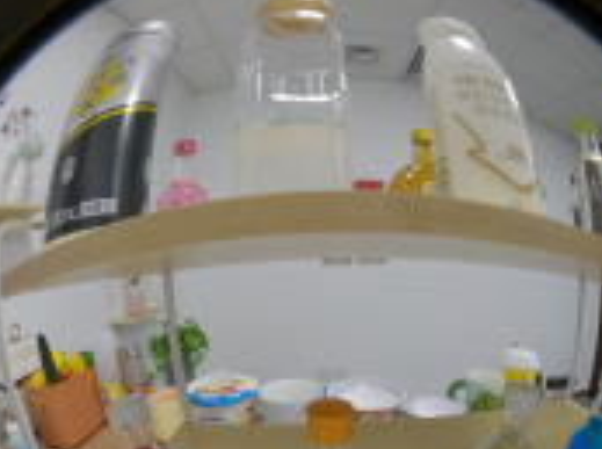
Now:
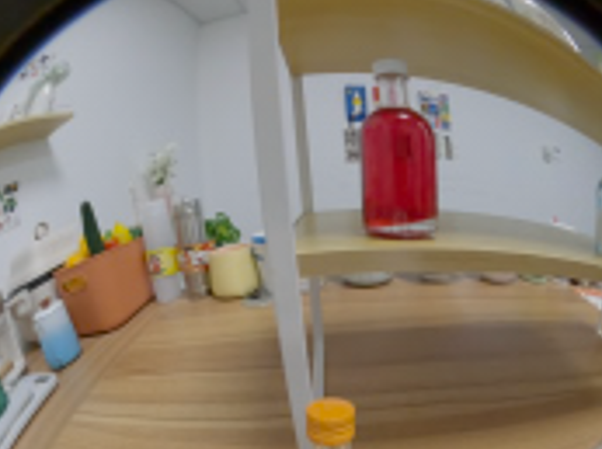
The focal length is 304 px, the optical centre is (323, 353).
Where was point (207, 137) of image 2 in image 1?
hidden
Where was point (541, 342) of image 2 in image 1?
out of view
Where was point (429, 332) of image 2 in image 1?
out of view
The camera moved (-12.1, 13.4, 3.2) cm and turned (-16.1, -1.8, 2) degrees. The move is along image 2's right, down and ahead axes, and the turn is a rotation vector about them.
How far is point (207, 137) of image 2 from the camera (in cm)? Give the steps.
Match in image 1: hidden, so can't triangulate
Depth by eye ≈ 146.3 cm
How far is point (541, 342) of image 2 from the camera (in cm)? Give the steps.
Match in image 1: out of view, so can't triangulate
Depth by eye ≈ 34.1 cm
